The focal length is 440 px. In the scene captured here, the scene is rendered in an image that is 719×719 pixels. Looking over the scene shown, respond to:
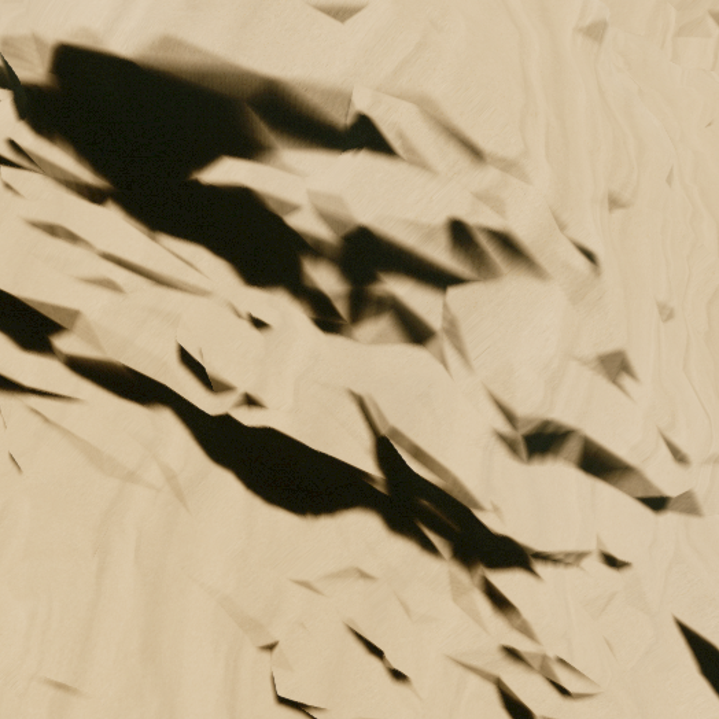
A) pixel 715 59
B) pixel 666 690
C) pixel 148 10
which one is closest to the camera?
pixel 148 10

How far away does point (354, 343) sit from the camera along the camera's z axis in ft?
25.8

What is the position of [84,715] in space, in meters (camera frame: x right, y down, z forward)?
(-4.82, 6.21, 7.74)

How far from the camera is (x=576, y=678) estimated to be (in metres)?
8.00

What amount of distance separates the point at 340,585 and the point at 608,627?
196 inches

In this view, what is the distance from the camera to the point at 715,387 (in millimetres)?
9377

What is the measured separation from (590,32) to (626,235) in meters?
4.13

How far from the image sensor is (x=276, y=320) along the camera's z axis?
7895 millimetres

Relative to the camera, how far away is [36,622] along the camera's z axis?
7.58 meters

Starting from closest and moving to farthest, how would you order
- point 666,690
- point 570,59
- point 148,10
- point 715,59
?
point 148,10 < point 570,59 < point 666,690 < point 715,59

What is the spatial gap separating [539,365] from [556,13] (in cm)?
660

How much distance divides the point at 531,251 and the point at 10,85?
1058cm

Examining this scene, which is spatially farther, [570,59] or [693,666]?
[693,666]

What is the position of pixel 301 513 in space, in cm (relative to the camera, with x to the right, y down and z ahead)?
(-120, 313, 899)

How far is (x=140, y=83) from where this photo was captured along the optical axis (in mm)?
6735

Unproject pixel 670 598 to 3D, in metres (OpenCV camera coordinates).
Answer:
(5.81, 4.48, 8.51)

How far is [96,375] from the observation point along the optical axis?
8.95 meters

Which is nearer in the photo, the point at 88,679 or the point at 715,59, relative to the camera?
the point at 88,679

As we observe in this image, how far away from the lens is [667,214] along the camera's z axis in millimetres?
9138

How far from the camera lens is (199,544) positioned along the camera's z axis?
8.95 m

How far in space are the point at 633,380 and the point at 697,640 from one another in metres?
4.86

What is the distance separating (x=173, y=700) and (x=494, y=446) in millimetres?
7500
